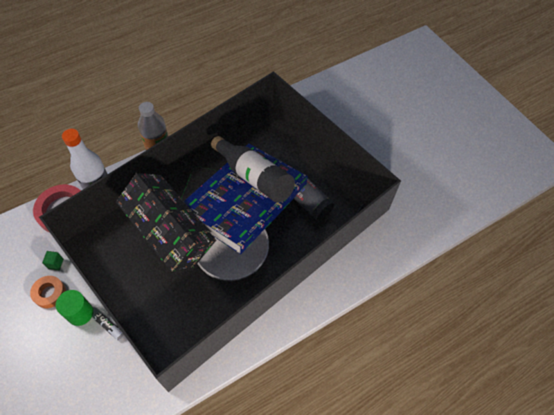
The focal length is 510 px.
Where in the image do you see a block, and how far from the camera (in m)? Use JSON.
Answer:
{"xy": [52, 261], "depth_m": 1.024}

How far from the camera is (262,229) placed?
1.01 metres

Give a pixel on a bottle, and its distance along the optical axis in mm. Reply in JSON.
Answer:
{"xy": [256, 170], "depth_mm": 986}

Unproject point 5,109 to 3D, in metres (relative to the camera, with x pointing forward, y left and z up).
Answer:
(2.354, 1.259, 0.455)

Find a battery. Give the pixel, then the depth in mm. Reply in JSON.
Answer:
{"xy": [109, 326], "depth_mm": 978}

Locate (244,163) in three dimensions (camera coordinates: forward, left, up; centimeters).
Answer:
(100.9, 6.4, 8.8)

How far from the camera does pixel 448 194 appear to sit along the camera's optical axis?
45.81 inches

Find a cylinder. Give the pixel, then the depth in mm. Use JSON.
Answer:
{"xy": [74, 308], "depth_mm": 950}

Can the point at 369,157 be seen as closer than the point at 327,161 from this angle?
Yes

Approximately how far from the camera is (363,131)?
1.25 metres

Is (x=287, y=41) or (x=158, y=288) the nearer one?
(x=158, y=288)

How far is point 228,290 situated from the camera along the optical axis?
1035 mm

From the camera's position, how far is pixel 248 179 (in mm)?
1007

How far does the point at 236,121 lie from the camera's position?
1214mm

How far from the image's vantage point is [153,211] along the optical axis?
94.5 centimetres

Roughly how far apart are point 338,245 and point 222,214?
24.9 centimetres

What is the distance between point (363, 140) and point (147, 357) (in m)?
0.70

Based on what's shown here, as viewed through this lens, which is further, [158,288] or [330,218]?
[330,218]

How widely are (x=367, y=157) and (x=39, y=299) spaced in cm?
72.4

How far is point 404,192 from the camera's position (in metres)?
1.16

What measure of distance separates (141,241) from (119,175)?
14.9 cm
